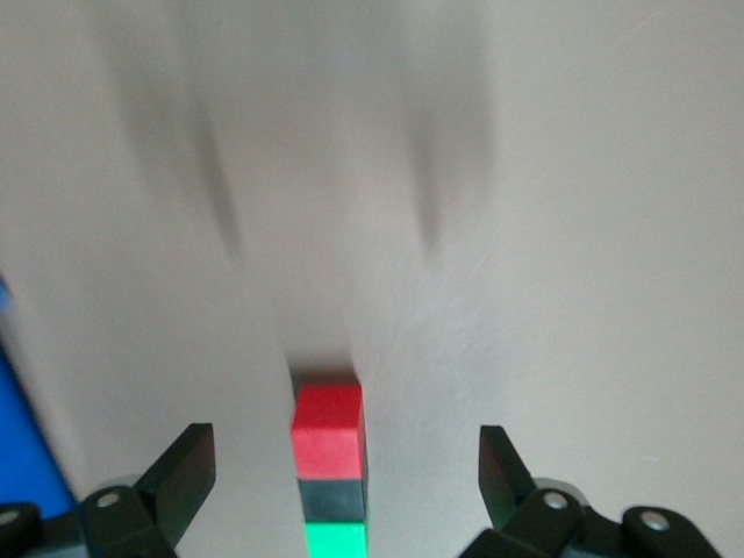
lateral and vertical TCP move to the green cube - 14 millimetres to the left / 77 millimetres down
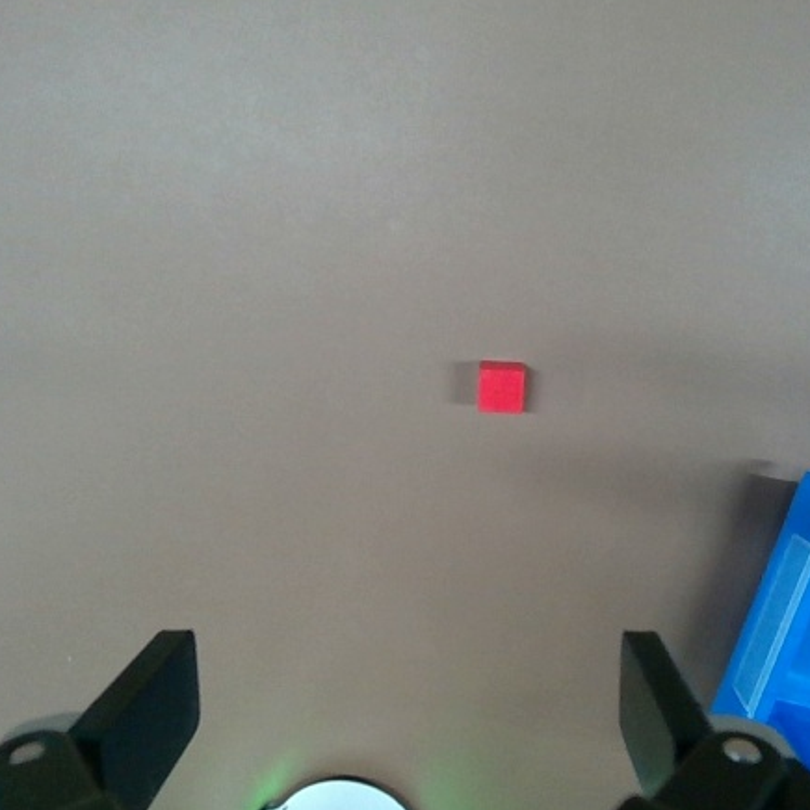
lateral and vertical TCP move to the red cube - 45 millimetres to the right / 48 millimetres up
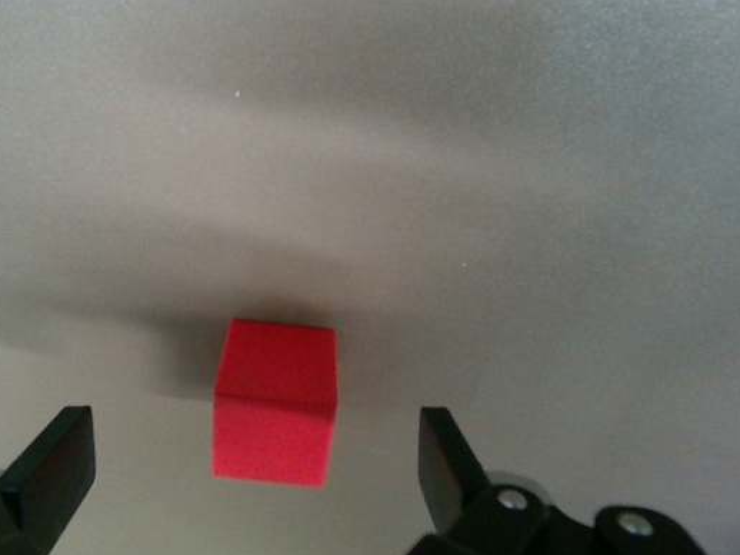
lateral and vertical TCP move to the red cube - 6 millimetres to the right / 22 millimetres up
